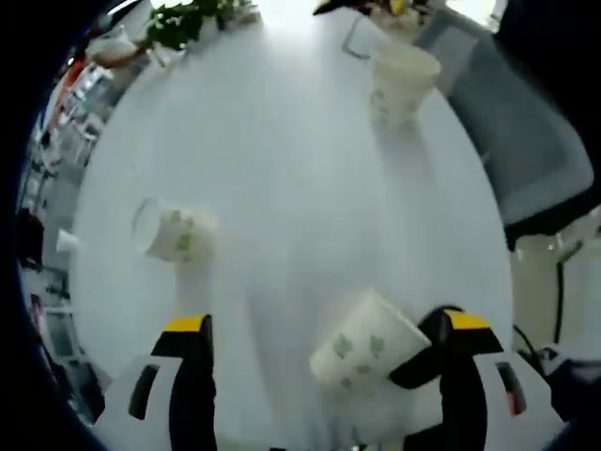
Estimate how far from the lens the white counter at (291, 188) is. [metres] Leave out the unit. 0.215
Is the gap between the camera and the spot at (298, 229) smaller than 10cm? no
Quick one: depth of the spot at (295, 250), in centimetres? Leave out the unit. 20.0
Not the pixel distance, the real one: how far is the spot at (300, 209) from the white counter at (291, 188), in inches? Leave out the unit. 1.1
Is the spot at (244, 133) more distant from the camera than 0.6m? no
